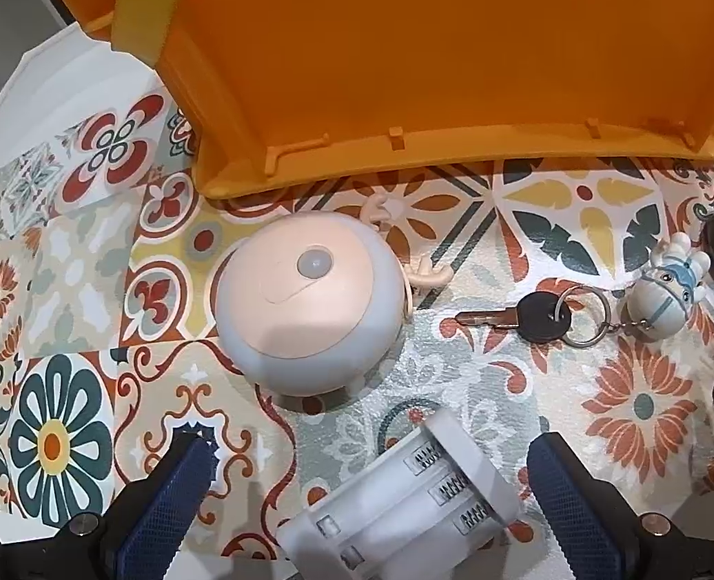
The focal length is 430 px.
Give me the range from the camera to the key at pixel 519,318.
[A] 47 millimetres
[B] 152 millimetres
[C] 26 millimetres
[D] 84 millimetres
B
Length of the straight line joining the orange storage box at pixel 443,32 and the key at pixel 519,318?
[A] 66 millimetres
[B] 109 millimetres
B
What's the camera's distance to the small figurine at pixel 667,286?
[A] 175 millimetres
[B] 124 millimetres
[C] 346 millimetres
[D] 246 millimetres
B
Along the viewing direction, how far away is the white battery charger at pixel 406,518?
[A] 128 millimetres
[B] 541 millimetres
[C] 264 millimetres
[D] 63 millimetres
A
